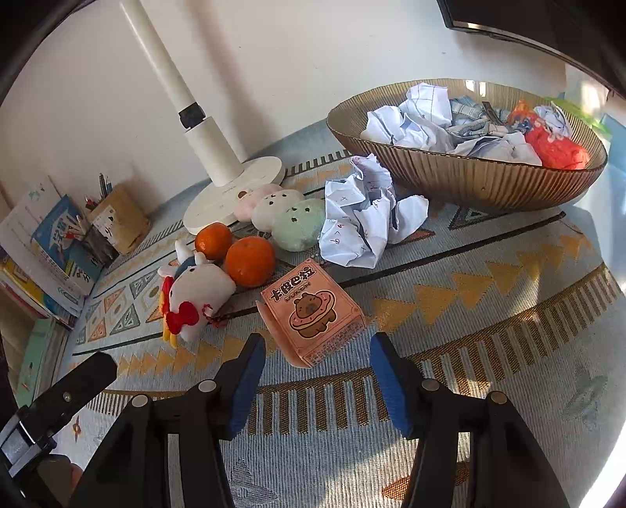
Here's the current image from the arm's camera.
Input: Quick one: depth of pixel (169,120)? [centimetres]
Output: Maybe 28.3 cm.
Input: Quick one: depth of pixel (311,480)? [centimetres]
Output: Maybe 8.9 cm.
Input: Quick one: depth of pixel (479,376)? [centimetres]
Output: Maybe 9.3 cm.
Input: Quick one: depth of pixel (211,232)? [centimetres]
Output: Maybe 20.8 cm.
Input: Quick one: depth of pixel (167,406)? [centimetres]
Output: Maybe 6.5 cm.
